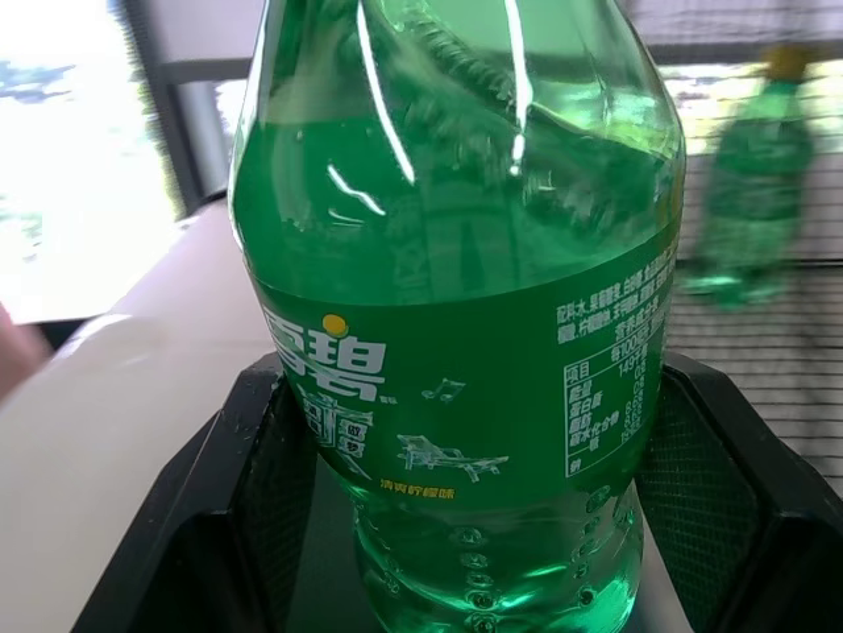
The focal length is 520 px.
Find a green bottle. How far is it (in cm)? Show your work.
Position in the image: (464, 431)
Edge pixels: (266, 316), (664, 316)
Apparent size = 664 − 266 = 398 px
Real size ≈ 5.0 cm
Depth = focal length × real size ÷ apparent size = 520 × 5.0 ÷ 398 = 6.5 cm
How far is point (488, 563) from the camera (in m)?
0.076
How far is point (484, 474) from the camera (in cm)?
6.5
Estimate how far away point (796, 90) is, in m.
0.292
